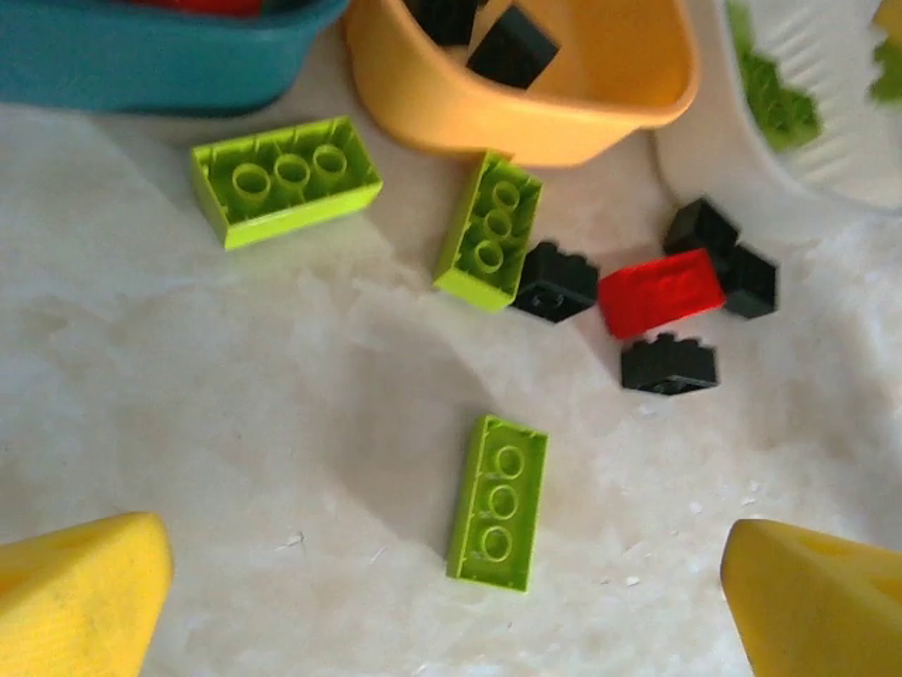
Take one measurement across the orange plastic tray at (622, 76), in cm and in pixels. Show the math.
Real span ≈ 15.6 cm
Opposite edges: (355, 83), (696, 83)
Apparent span = 696 - 355 = 341 px
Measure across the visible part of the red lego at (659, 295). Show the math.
Real span ≈ 3.1 cm
Opposite edges: (648, 262), (669, 321)
Apparent span = √((669 - 648)² + (321 - 262)²) = 63 px
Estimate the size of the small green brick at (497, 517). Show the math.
Real span ≈ 6.3 cm
Opposite edges: (485, 583), (516, 425)
Apparent span = √((516 - 485)² + (583 - 425)²) = 161 px
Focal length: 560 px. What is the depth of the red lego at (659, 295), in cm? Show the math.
Depth = focal length × real span / apparent span = 560 × 3.1 / 63 = 27.6 cm
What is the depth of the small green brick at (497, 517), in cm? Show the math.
Depth = focal length × real span / apparent span = 560 × 6.3 / 161 = 21.9 cm
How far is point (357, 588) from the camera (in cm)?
20.0
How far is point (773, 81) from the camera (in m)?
0.355
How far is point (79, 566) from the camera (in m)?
0.073
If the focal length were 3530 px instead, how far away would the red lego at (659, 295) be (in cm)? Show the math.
Depth = focal length × real span / apparent span = 3530 × 3.1 / 63 = 173.7 cm
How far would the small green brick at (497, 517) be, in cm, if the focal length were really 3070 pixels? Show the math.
Depth = focal length × real span / apparent span = 3070 × 6.3 / 161 = 120.1 cm
